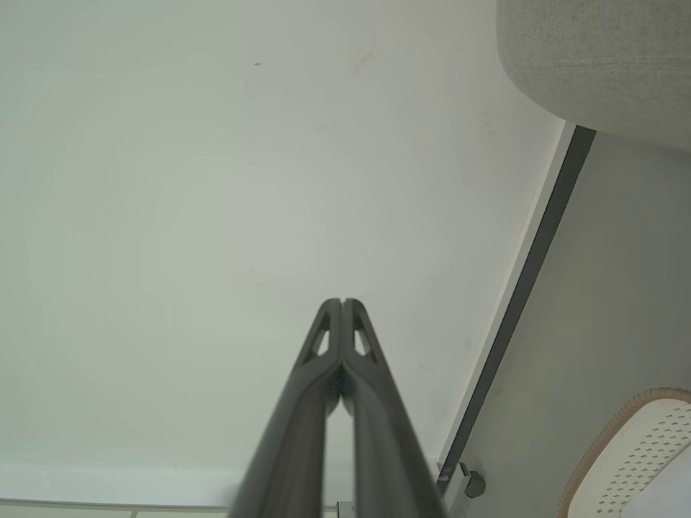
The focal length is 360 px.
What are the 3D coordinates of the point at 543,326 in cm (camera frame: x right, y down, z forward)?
(41.7, 14.3, 73.1)

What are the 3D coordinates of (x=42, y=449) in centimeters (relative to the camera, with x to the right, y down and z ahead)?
(-86.0, 53.7, 93.2)

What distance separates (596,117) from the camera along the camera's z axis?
291 millimetres

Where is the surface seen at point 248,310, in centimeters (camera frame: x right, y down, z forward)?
(-21.1, 11.2, 76.4)

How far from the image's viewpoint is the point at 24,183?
0.616m

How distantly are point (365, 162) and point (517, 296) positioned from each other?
45.1 centimetres

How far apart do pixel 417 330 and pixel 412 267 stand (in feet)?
0.556

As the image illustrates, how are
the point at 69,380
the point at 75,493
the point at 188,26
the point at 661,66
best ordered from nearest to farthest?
the point at 661,66 → the point at 188,26 → the point at 69,380 → the point at 75,493

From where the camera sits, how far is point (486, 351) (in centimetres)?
84.1

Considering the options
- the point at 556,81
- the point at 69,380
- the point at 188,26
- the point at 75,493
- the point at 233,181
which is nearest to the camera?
the point at 556,81

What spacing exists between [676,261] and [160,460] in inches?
49.68

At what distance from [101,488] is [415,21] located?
4.778 feet

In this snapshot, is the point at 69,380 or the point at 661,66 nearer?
the point at 661,66

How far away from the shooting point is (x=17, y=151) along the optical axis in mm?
592

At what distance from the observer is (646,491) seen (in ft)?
1.363

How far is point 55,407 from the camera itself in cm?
86.5

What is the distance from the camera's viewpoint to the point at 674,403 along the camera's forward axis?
342 millimetres

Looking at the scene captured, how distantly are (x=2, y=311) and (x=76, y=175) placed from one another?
1.277 feet

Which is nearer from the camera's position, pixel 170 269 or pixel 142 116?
pixel 142 116

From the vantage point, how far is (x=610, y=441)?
1.286 feet

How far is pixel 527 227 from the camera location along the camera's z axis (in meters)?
0.706

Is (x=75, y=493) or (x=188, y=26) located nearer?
(x=188, y=26)

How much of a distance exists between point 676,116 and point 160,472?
1313 mm
